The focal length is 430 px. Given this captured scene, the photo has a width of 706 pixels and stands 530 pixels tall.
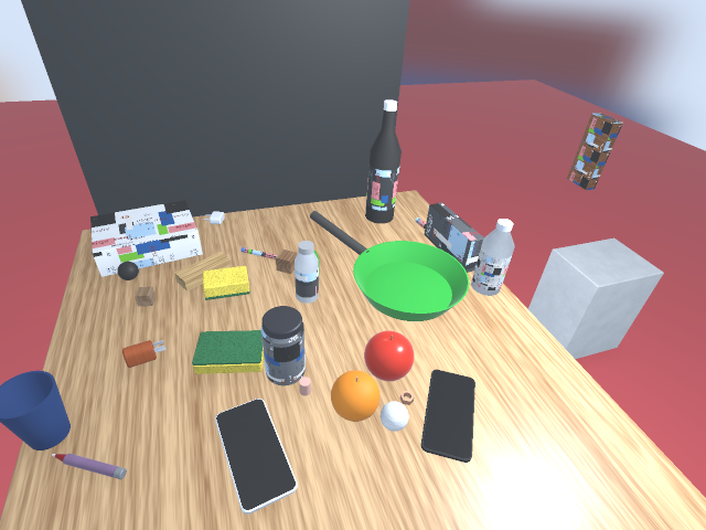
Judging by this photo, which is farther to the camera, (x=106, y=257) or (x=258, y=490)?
(x=106, y=257)

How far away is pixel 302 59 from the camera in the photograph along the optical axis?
45.82 inches

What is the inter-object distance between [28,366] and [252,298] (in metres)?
1.480

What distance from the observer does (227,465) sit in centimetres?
59.4

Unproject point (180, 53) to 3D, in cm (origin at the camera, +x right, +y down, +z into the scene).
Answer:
(-43.1, -52.7, 106.4)

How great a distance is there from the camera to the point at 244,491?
1.835ft

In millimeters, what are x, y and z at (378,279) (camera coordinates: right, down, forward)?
(56, 32, 929)

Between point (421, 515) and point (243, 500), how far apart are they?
0.762ft

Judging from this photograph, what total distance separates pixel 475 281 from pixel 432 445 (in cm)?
39.6

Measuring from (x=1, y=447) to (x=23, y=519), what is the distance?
1.291m

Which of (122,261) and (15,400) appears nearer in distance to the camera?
(15,400)

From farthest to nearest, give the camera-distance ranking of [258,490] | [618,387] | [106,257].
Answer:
[618,387]
[106,257]
[258,490]

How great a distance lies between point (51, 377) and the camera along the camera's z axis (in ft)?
1.914

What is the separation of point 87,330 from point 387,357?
54.9 centimetres

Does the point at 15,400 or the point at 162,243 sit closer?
the point at 15,400

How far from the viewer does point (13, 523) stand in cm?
52.4

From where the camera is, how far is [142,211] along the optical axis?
99.4 centimetres

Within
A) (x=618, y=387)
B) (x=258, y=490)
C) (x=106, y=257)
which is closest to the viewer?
(x=258, y=490)

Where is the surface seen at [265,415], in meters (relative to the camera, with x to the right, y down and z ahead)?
(-0.133, 0.229, 0.649)

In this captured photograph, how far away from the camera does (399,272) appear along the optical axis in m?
0.954

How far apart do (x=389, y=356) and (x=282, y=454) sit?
21.3 cm

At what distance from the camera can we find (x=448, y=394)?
696 millimetres

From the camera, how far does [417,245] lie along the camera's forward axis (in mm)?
978
